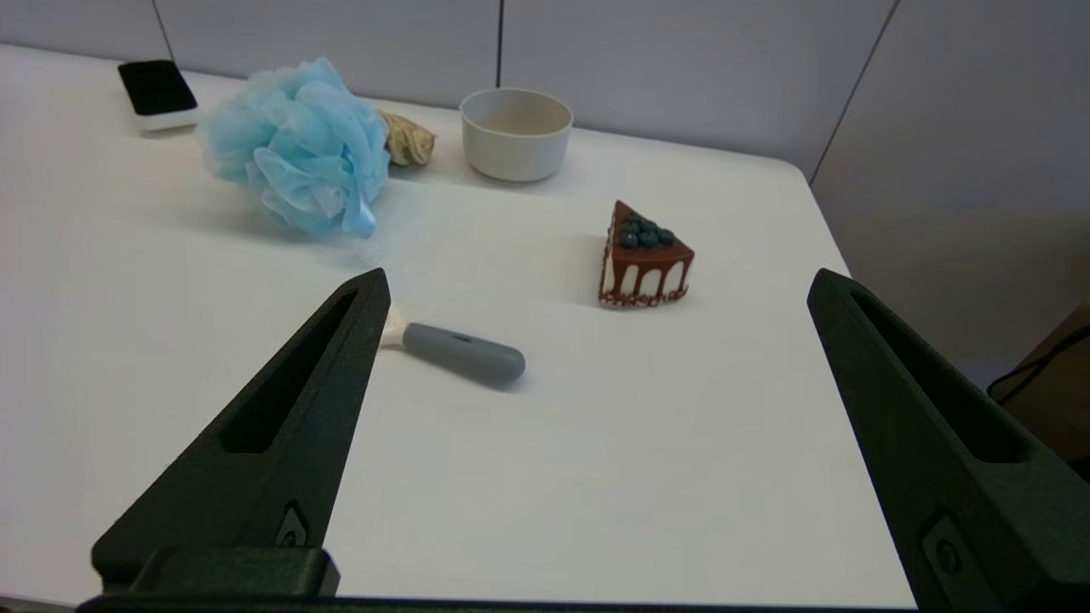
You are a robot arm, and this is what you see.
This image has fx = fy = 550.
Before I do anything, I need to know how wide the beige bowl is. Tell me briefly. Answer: The real width of the beige bowl is roughly 105 millimeters.
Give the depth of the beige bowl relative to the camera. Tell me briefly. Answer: The z-distance from the camera to the beige bowl is 618 millimeters.
